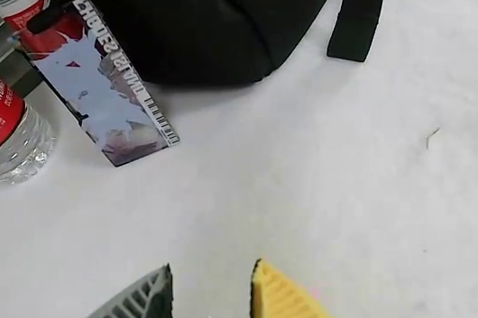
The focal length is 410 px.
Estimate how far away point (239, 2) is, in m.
0.236
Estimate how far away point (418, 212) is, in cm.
18.5
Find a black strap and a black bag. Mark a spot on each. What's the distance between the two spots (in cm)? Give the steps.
Black strap: at (352, 39), depth: about 24.9 cm
Black bag: at (188, 34), depth: about 25.1 cm
Offset across the image: about 10.0 cm
Depth offset = 25.1 - 24.9 = 0.2 cm
Straight-line distance = sqrt(offset across the image^2 + depth offset^2) = sqrt(10.0^2 + 0.2^2) = 10.0 cm
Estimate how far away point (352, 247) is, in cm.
18.8
